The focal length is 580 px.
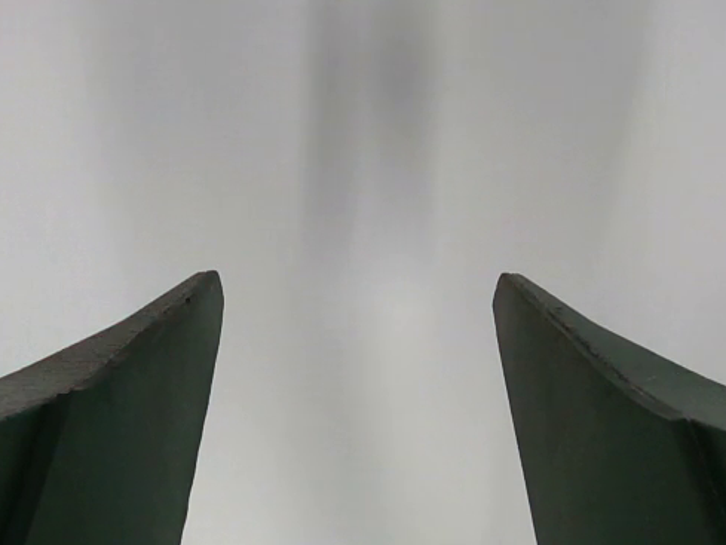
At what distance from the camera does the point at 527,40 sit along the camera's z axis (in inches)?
9.87

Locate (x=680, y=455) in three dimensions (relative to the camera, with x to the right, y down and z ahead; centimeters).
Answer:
(3.6, 2.1, 6.5)

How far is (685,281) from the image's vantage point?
26.3 centimetres

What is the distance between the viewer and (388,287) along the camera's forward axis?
271 mm

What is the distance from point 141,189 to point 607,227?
21.4cm

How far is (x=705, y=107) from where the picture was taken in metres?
0.251

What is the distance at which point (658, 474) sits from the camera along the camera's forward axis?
6.9cm

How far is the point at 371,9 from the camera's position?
25.3 cm

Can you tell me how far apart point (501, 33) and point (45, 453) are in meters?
0.241

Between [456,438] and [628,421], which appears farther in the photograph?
[456,438]

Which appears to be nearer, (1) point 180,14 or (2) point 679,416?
(2) point 679,416

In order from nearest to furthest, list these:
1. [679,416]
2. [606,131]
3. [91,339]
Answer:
[679,416]
[91,339]
[606,131]

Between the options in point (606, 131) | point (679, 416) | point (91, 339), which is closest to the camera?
point (679, 416)

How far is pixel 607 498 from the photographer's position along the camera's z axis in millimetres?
83

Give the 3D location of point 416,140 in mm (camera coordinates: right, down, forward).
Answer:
(24, -58, 260)

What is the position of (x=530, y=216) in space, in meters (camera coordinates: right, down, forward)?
(0.075, -0.025, 0.263)

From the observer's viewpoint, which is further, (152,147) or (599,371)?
(152,147)

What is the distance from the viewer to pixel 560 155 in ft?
0.845

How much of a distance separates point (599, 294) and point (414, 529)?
0.148 m

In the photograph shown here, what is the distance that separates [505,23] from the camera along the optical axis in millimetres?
250

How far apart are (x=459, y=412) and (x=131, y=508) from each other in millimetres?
207

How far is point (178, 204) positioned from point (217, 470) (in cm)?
13.5

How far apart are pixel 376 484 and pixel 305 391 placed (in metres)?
0.060
